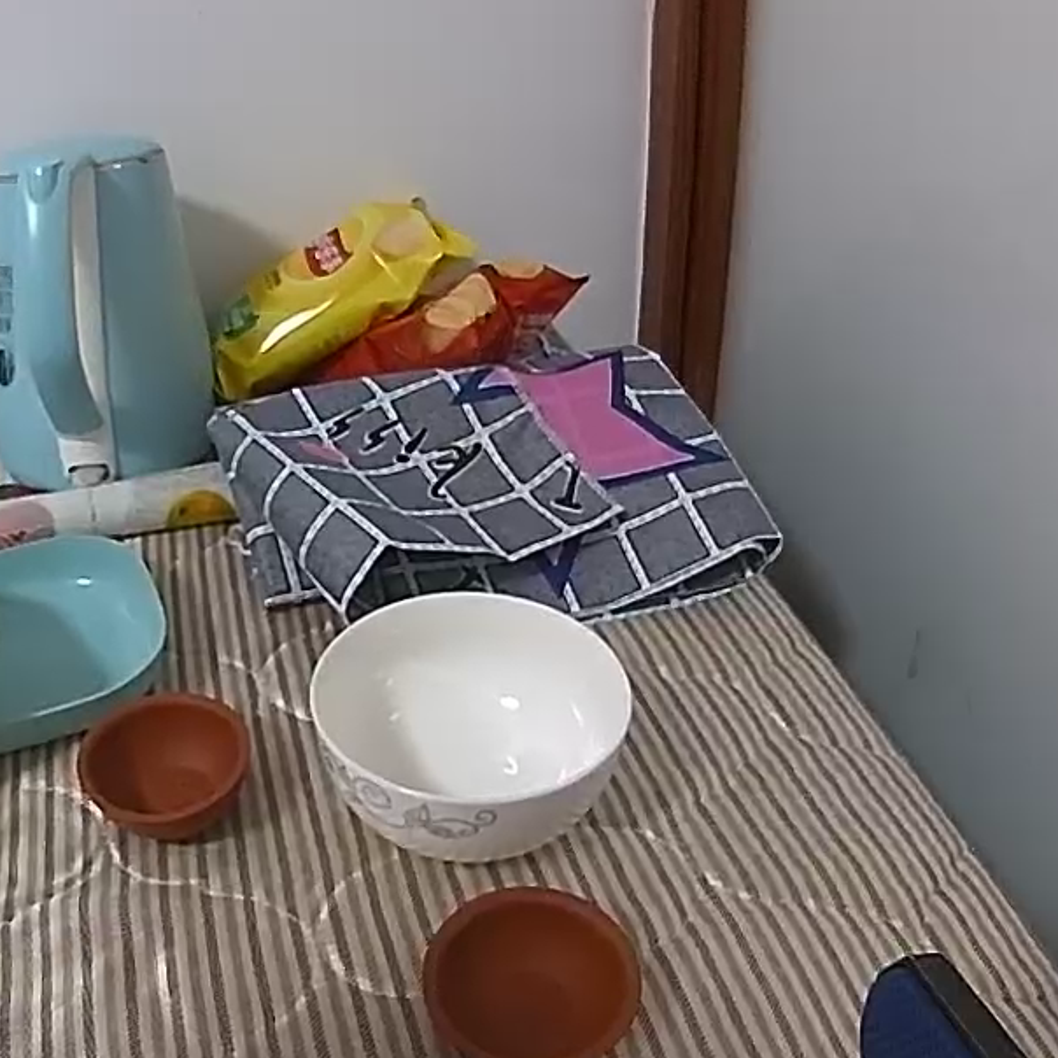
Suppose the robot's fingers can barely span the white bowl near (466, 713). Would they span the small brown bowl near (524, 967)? yes
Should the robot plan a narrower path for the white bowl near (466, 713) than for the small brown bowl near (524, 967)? no
